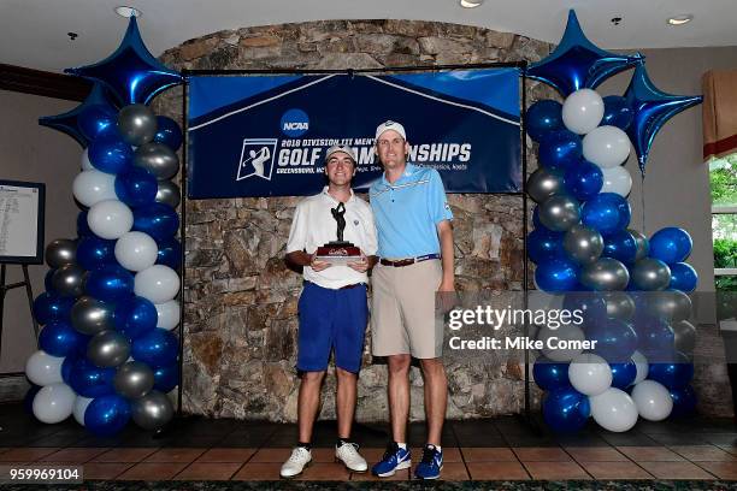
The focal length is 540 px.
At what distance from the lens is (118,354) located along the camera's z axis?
135 inches

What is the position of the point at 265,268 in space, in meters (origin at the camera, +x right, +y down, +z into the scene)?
(-0.76, 0.17, 4.00)

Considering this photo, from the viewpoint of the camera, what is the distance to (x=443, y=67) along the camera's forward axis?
3889 mm

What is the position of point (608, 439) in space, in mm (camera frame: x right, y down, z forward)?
(1448, 1172, 3281)

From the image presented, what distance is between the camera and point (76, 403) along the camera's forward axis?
3688mm

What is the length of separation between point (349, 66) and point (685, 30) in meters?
2.69

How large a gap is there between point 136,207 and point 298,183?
1.12 metres

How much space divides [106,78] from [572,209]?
344cm

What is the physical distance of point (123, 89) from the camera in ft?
13.4

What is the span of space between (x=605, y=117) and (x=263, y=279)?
2701 millimetres

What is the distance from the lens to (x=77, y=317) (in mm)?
3506

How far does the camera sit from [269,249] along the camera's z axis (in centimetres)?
400

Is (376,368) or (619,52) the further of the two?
(619,52)

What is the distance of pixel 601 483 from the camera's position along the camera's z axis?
98.0 inches

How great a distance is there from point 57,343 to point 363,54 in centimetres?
300

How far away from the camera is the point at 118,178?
12.3 ft

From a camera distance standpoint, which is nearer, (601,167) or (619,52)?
(601,167)

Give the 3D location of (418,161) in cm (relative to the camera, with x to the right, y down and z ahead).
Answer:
(36, -60, 393)

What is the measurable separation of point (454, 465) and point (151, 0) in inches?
141

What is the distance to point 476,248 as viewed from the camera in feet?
13.1

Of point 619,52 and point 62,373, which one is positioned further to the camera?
point 619,52
